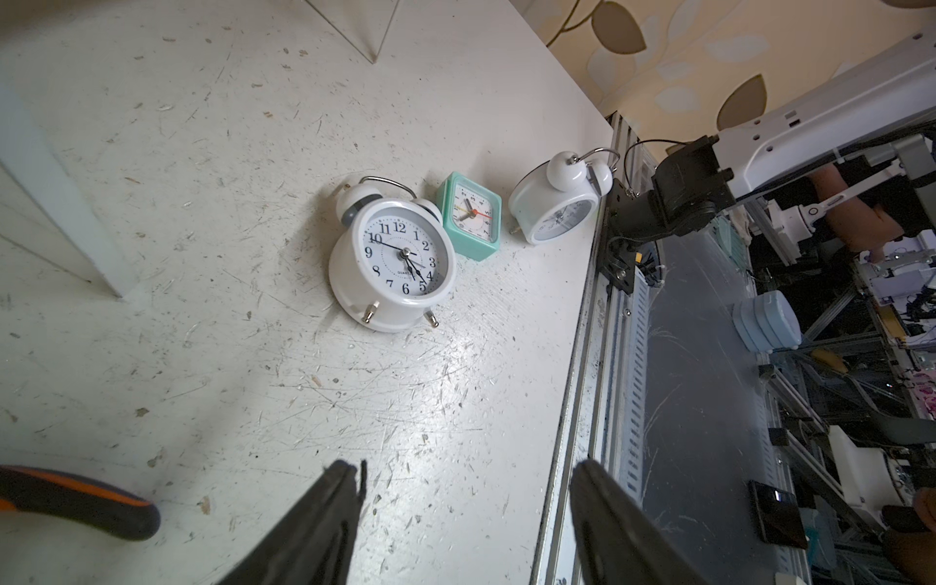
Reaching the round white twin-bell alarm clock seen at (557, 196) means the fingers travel 8.6 cm right, 2.5 cm up and 24.9 cm forward.
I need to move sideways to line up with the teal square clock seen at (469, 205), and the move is 0.4 cm right.
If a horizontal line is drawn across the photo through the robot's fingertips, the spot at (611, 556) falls below it.
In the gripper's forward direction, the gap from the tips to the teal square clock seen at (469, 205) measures 24.6 cm.
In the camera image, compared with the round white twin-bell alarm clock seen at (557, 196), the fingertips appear lower.
